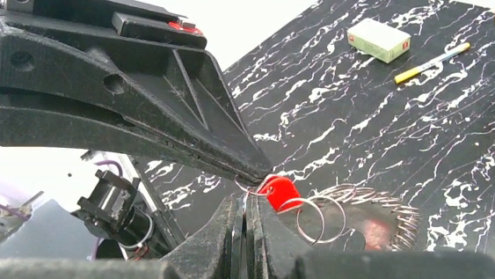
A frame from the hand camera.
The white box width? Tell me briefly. The white box has a width of 2.6 inches.
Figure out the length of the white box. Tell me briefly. Tip to tip, the white box measures about 4.8 inches.
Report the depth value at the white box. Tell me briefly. The white box appears at a camera distance of 25.1 inches.
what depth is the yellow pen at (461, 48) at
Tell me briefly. Along the camera's viewing axis, the yellow pen at (461, 48) is 23.7 inches out.
